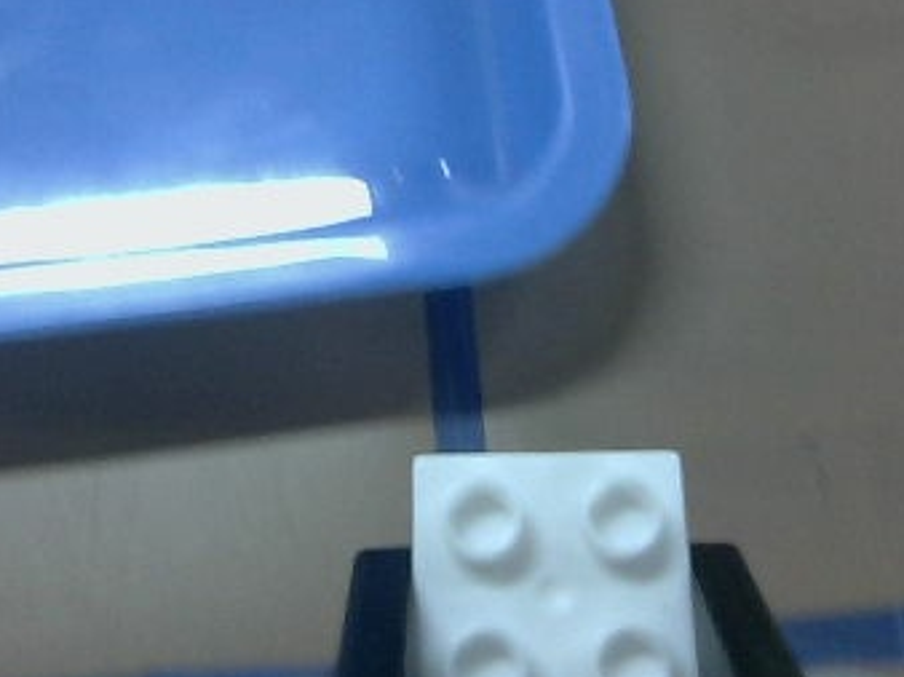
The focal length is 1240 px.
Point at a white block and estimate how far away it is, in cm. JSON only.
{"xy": [552, 579], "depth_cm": 14.4}
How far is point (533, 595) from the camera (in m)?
0.143
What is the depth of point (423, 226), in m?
0.229
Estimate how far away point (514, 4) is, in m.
0.284
